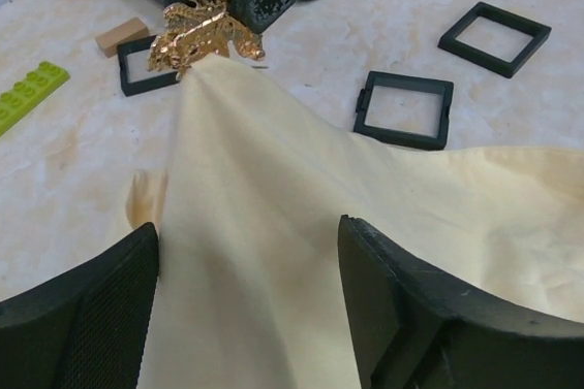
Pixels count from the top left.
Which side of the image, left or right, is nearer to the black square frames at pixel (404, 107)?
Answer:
right
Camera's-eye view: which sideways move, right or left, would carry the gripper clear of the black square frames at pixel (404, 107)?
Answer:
left
